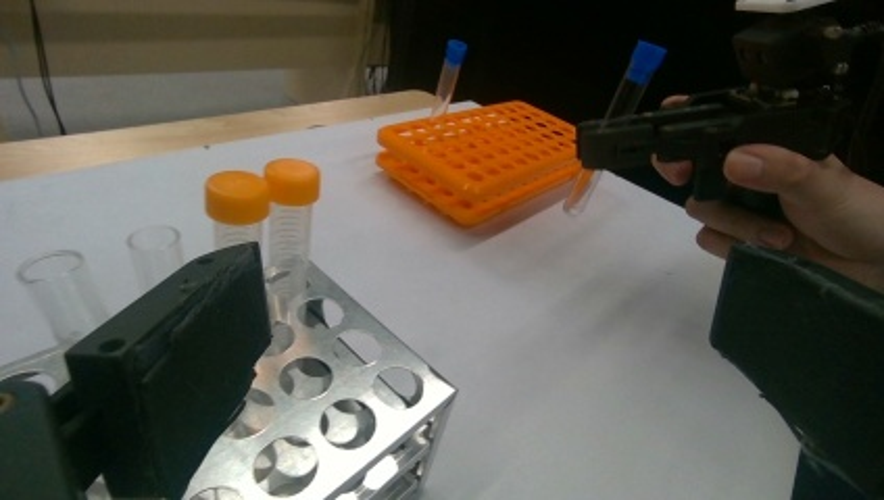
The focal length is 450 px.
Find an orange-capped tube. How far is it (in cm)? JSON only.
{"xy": [238, 192], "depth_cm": 15.0}
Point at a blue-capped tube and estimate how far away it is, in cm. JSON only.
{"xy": [649, 55], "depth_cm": 24.1}
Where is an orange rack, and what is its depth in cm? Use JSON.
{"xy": [476, 159], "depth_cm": 40.7}
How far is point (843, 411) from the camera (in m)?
0.07
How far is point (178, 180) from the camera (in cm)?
36.8
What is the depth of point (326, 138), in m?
0.48
